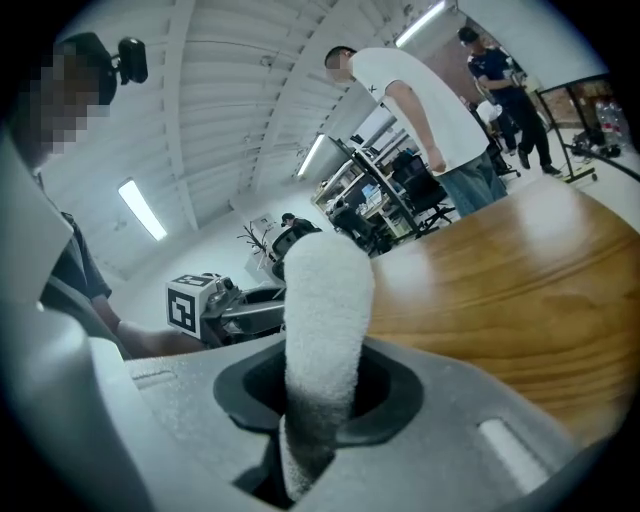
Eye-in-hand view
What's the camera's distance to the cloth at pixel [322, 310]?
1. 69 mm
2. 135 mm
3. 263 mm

1.

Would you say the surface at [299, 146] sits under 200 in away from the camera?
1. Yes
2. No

1.

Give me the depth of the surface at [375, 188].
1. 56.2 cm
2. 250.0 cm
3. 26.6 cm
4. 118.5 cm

2.

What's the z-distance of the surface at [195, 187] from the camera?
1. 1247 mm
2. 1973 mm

2.

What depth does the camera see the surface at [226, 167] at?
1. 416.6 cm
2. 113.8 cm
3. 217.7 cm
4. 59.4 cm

3.

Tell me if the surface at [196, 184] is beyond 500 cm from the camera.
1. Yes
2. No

2.

